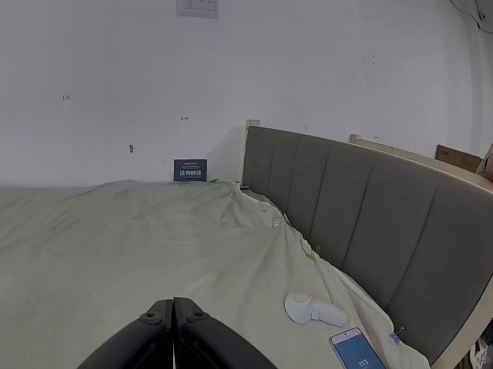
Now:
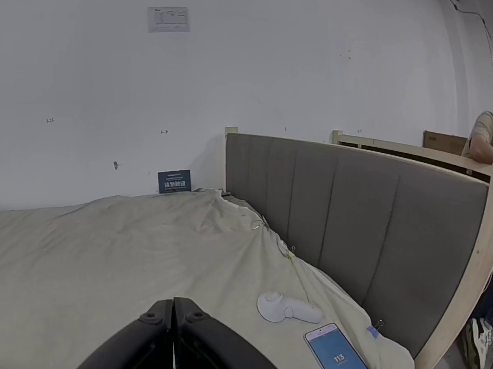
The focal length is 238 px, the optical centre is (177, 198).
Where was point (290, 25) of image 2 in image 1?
[318, 24]
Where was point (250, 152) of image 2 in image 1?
[276, 148]
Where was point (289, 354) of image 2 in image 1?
[310, 357]
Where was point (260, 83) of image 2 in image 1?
[285, 79]
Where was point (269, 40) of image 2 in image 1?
[297, 37]
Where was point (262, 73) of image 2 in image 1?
[287, 69]
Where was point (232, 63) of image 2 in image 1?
[258, 56]
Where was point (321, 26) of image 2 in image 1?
[348, 28]
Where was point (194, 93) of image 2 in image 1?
[218, 82]
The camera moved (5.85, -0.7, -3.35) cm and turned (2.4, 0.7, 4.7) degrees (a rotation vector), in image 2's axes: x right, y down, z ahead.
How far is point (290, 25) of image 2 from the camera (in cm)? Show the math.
In image 1: (318, 24)
Lens distortion: too large to triangulate
Estimated depth ≈ 112.5 cm
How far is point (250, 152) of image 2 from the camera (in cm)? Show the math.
In image 1: (276, 148)
Lens distortion: too large to triangulate
Estimated depth ≈ 88.1 cm
